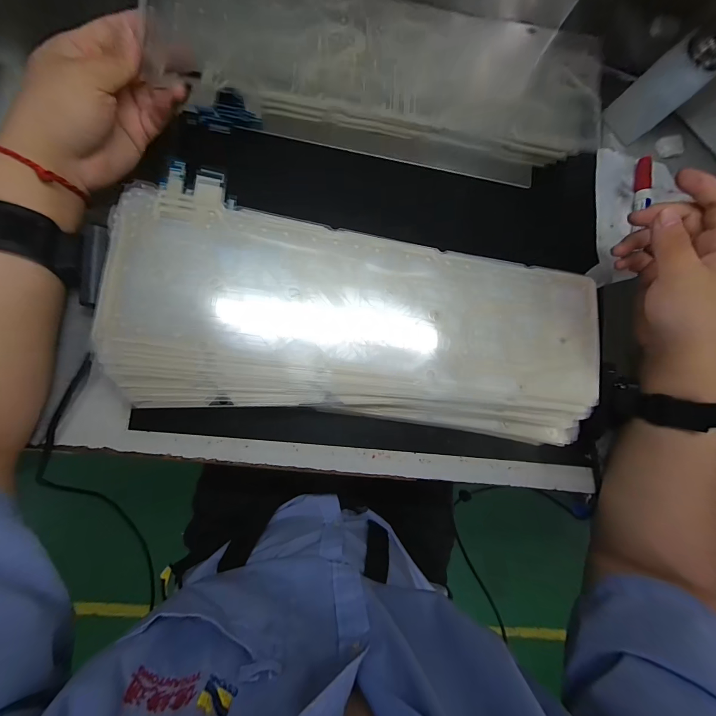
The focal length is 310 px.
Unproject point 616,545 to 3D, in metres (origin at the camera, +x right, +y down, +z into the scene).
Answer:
(0.264, 0.191, 0.321)

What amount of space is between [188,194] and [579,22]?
52.9cm

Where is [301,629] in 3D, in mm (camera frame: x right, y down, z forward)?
(-46, 222, 257)

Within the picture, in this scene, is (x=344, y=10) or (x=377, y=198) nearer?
(x=344, y=10)

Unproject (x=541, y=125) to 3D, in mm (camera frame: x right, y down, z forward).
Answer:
(199, -252, 340)

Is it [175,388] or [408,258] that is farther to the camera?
[408,258]

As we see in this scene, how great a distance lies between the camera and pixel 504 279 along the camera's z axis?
11.73 inches

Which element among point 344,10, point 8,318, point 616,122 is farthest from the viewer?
point 616,122

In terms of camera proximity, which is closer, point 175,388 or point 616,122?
point 175,388

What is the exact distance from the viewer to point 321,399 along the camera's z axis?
27.0 centimetres

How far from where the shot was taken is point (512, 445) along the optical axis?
1.051ft

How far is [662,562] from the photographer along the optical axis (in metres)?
0.289

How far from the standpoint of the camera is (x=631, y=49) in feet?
1.304

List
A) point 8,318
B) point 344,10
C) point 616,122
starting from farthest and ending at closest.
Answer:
point 616,122 → point 344,10 → point 8,318

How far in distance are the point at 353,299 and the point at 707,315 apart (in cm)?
28.0

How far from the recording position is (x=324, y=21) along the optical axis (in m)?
0.287

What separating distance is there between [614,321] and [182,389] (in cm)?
45.8

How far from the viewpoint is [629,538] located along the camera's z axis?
1.023 feet

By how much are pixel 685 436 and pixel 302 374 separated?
0.339 m

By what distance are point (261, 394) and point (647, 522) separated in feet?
1.255

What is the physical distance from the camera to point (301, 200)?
1.928 feet

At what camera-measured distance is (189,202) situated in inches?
10.43

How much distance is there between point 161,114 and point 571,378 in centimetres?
43.9
